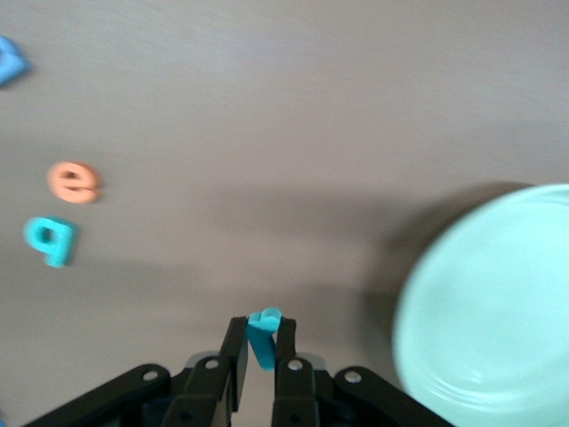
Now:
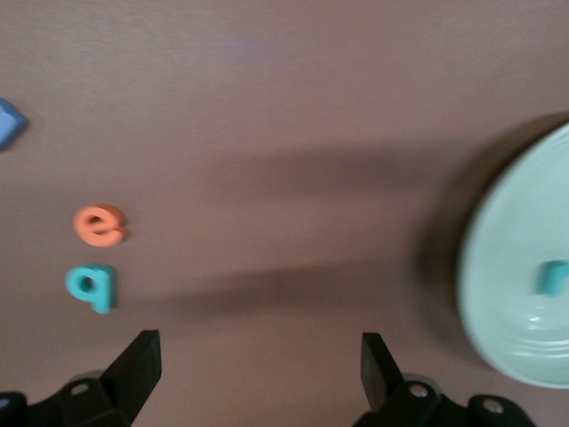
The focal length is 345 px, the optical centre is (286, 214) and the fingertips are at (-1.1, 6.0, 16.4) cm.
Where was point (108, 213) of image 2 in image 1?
[87, 173]
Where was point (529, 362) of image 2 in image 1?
[441, 403]
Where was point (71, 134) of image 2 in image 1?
[71, 91]
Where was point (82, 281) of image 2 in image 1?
[43, 232]
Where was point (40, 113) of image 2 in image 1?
[47, 64]
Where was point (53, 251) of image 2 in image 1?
[21, 195]
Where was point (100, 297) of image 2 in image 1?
[57, 251]
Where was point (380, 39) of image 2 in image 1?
[374, 78]
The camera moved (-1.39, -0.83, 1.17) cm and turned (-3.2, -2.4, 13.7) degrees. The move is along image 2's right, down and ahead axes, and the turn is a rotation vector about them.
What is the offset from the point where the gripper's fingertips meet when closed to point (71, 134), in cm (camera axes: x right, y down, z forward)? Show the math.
In image 1: (71, 91)
Lens distortion: small, but the parallax is too slight for a reliable depth
Depth: about 20.0 cm
Right of the camera = (x - centre x) * depth / focal length = (71 - 286) * 20.0 / 345 = -12.5 cm
Down from the camera = (y - centre y) * depth / focal length = (134 - 214) * 20.0 / 345 = -4.6 cm
From the fingertips = (right, down, depth) - fingertips = (-12.5, -4.6, 20.0) - (-1.1, 6.0, 16.4) = (-11.4, -10.6, 3.6) cm
Between the fingers? no
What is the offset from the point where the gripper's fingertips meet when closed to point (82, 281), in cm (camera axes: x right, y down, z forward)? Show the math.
In image 1: (43, 232)
Lens distortion: small
Without the rotation = (43, 232) rotated by (3.2, 2.4, -13.7) degrees = (74, 266)
Shift in y = 266 - 281 = -15 px
Pixels from centre = 266 - 214 = 52 px
Depth = (focal length * move down - pixels from centre * move ahead) / shift = (345 * (-0.83) - 52 * 1.17) / (-15) = (-286.35 - 60.84) / (-15) = -347.19 / (-15) = 23.1 cm
Right of the camera = (x - centre x) * depth / focal length = (82 - 286) * 23.1 / 345 = -13.7 cm
Down from the camera = (y - centre y) * depth / focal length = (281 - 214) * 23.1 / 345 = 4.5 cm
From the fingertips = (right, down, depth) - fingertips = (-13.7, 4.5, 23.1) - (-1.1, 6.0, 16.4) = (-12.6, -1.5, 6.7) cm
Between the fingers? no
